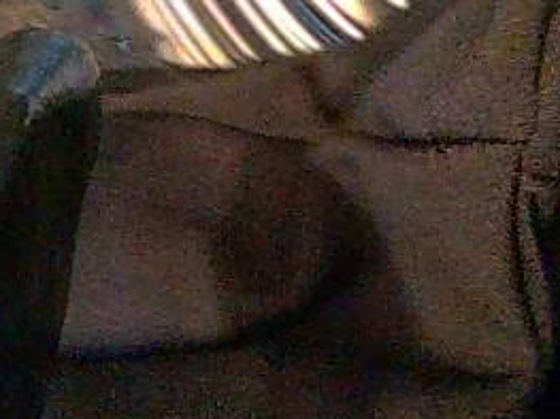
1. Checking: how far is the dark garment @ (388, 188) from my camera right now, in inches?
~5 in
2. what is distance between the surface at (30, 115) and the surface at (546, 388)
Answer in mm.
~69 mm
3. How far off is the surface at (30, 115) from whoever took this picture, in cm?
~7 cm
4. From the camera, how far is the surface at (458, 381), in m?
~0.11 m
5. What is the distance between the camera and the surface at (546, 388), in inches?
~4 in
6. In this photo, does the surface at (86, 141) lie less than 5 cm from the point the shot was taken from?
no
